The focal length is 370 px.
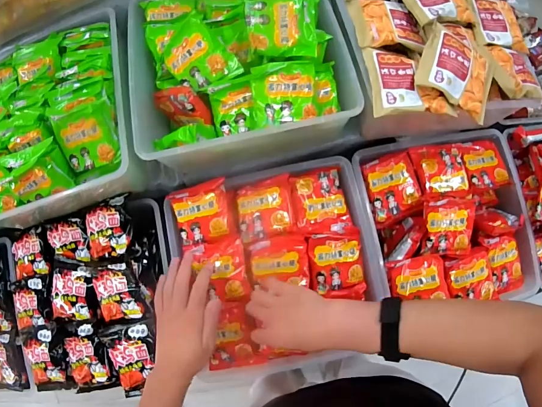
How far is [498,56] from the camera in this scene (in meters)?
0.438

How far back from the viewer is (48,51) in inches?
18.56

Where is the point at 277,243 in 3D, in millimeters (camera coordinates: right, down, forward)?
(10, 59, 546)

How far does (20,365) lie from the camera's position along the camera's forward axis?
1.711 ft

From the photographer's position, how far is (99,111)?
0.428m

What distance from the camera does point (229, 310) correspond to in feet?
1.730

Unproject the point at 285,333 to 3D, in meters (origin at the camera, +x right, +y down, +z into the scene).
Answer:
(0.018, 0.154, 0.422)

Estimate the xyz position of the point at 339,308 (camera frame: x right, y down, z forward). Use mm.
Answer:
(76, 115, 392)

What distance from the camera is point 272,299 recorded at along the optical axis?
46.9 centimetres

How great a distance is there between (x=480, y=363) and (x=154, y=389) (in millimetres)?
382

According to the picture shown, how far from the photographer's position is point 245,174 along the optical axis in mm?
598

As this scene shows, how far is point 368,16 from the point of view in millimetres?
456

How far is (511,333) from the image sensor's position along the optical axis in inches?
11.76
